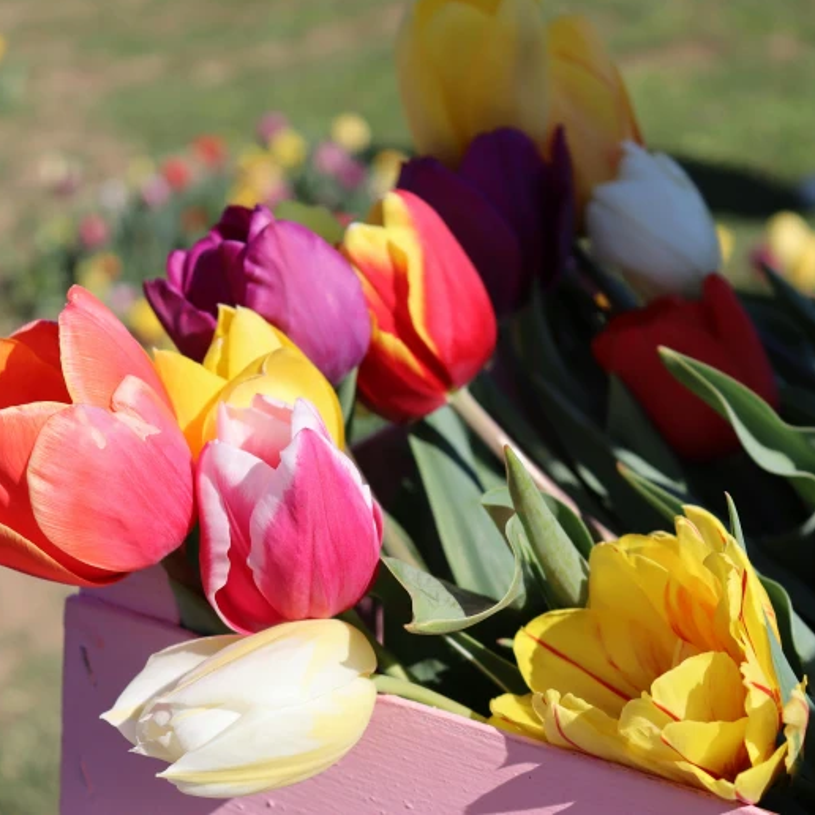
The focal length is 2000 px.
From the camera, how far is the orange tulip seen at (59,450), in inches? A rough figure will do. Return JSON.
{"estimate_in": 20}
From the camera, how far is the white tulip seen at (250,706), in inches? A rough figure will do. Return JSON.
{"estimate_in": 20}
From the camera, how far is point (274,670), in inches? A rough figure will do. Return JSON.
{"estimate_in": 21}
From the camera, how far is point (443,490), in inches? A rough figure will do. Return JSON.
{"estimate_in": 26}
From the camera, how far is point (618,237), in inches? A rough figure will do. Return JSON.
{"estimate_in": 28}
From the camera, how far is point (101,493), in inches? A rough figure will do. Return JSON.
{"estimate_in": 21}
